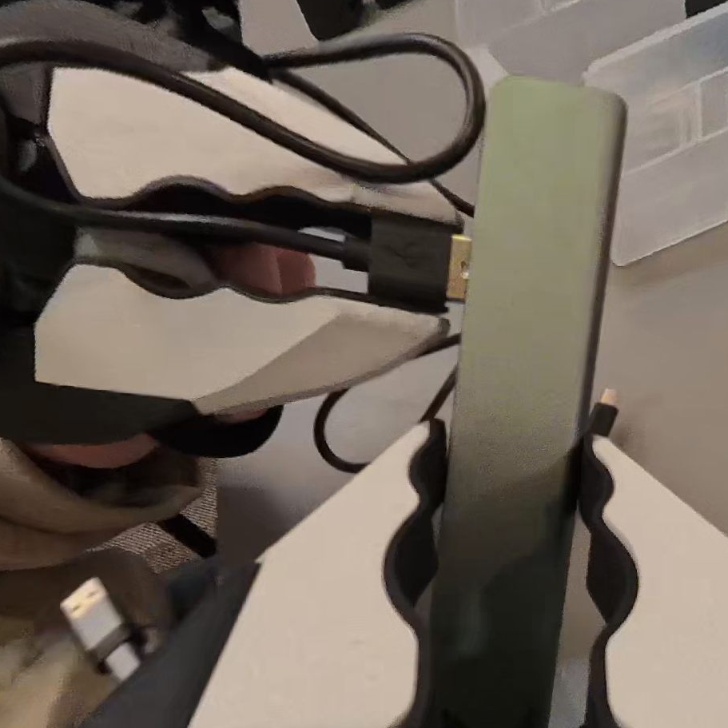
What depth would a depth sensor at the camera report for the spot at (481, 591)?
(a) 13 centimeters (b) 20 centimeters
a
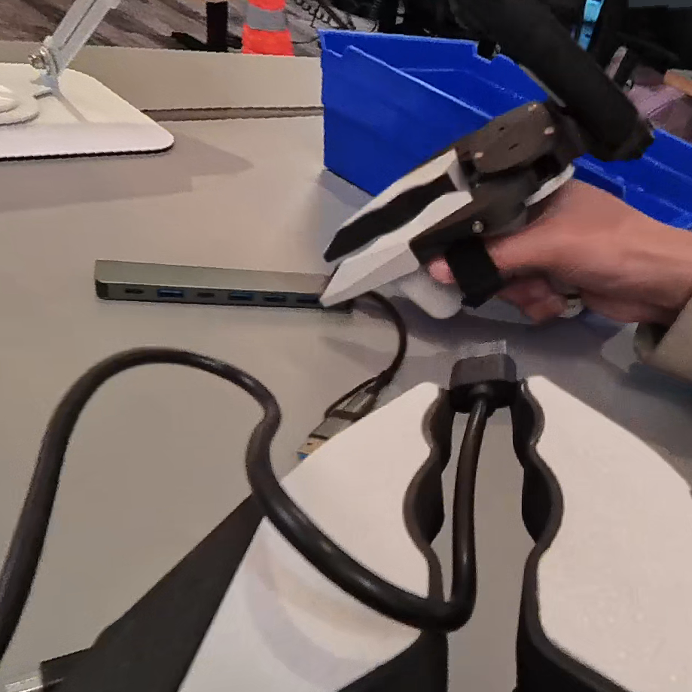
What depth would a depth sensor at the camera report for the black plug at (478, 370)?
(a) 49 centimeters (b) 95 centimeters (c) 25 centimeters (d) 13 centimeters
d
